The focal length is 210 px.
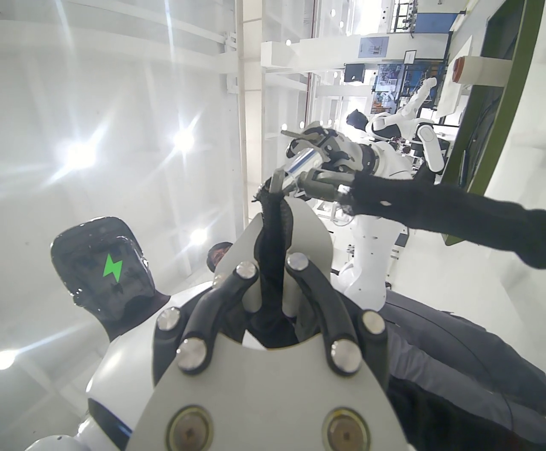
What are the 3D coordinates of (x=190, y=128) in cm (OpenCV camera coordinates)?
(-176.0, -191.5, 434.3)

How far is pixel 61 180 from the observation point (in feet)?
9.49

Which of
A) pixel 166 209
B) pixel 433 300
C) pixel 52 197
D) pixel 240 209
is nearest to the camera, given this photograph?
pixel 433 300

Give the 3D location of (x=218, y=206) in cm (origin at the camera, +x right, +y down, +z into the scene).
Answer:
(-139.8, -30.0, 532.3)

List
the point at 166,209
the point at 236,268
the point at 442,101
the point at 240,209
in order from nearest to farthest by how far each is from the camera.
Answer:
the point at 236,268, the point at 442,101, the point at 166,209, the point at 240,209

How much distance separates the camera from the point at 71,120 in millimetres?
2845

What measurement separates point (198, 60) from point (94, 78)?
2081mm

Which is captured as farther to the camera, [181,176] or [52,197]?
[181,176]

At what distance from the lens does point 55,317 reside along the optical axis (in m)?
2.77

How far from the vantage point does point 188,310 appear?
7.7 centimetres

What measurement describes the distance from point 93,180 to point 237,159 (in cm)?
322.9

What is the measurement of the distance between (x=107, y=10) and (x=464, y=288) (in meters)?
6.08

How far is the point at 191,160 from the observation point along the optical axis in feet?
14.75

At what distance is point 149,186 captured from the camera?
12.811 ft

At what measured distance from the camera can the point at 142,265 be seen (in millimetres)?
472

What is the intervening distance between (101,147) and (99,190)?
71.5 centimetres

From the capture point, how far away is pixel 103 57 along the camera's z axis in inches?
116.13

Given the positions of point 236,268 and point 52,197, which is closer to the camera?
point 236,268

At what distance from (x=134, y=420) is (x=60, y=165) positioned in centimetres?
412.1

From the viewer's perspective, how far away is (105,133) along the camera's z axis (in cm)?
323.0

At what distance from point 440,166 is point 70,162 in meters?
4.94

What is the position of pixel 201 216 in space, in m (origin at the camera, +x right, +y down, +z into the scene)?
(-1.710, -0.032, 4.957)
